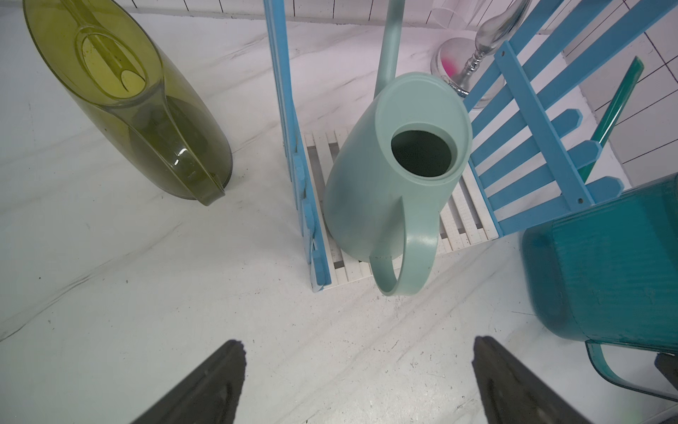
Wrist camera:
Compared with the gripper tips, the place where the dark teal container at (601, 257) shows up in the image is higher.
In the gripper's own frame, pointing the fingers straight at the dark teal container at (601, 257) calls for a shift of 28.9 cm right and 7.6 cm down.
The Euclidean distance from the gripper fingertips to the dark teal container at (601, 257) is 33.6 cm.
